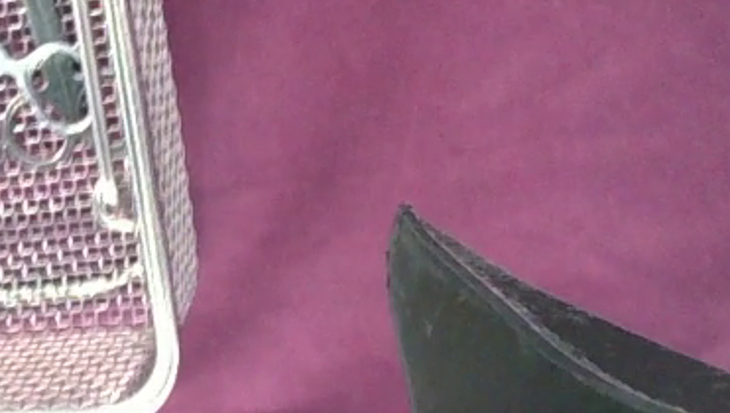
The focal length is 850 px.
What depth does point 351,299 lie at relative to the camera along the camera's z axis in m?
0.30

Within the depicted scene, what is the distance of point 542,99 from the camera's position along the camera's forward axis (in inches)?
11.22

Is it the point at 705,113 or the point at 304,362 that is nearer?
the point at 705,113

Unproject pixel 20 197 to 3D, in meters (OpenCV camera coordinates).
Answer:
(-0.125, -0.002, 0.293)

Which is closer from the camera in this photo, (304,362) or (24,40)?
(24,40)

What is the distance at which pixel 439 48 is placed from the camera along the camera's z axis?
0.28 meters

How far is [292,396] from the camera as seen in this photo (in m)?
0.31

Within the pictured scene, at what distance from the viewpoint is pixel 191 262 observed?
290mm

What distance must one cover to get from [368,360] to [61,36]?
156 mm

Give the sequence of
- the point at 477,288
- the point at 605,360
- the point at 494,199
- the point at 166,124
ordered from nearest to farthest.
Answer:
the point at 605,360, the point at 477,288, the point at 166,124, the point at 494,199

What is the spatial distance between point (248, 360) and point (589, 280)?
0.12 m

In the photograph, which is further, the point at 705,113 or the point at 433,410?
the point at 705,113

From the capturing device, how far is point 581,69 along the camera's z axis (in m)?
0.28

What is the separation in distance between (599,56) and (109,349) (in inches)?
7.49

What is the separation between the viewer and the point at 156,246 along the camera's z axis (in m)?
0.23

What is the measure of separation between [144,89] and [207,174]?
65mm

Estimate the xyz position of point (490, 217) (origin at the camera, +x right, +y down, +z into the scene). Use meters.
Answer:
(0.039, 0.003, 0.294)

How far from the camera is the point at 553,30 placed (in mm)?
280

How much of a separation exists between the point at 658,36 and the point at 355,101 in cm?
9.4

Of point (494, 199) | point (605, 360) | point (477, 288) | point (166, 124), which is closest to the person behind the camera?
point (605, 360)

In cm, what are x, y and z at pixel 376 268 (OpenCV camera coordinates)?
(0.2, 2.1, 29.9)

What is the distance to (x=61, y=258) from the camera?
29.8 cm

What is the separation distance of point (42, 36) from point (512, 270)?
0.583ft
